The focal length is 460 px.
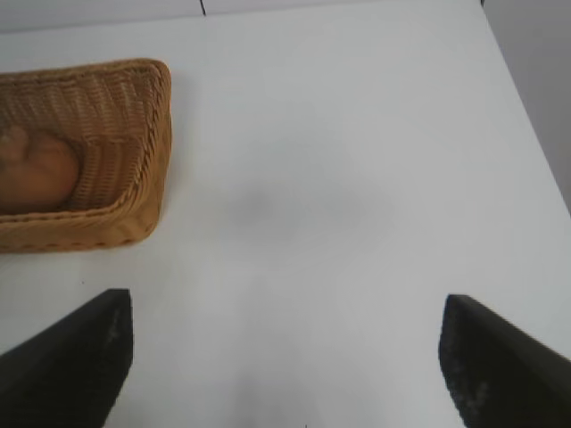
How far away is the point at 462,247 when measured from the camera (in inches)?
15.96

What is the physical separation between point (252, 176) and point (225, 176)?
0.092ft

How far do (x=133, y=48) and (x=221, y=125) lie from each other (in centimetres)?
19.7

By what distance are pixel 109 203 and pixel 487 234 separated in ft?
1.173

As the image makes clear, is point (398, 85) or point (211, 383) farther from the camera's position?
point (398, 85)

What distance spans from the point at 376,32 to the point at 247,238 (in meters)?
0.328

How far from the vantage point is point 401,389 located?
0.341 metres

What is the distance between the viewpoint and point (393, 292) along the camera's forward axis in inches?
15.17

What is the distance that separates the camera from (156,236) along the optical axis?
43.1 cm

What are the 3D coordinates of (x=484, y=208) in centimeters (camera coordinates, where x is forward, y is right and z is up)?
(42.7, 17.2, 0.1)

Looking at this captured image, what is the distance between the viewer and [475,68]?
0.532 meters

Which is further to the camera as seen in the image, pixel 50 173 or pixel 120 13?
pixel 120 13

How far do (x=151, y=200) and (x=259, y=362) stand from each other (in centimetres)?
16.8

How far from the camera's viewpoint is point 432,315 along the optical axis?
1.222 feet

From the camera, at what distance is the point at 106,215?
0.360m

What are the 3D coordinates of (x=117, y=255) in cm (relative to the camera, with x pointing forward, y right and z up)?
(42.2, -16.7, -4.2)

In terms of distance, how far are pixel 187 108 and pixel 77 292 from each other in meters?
0.230

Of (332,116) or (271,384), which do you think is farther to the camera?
(332,116)

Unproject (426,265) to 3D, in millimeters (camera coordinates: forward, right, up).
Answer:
(397, 110, -48)

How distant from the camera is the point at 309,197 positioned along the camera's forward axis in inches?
17.16

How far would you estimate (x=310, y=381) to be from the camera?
348 mm
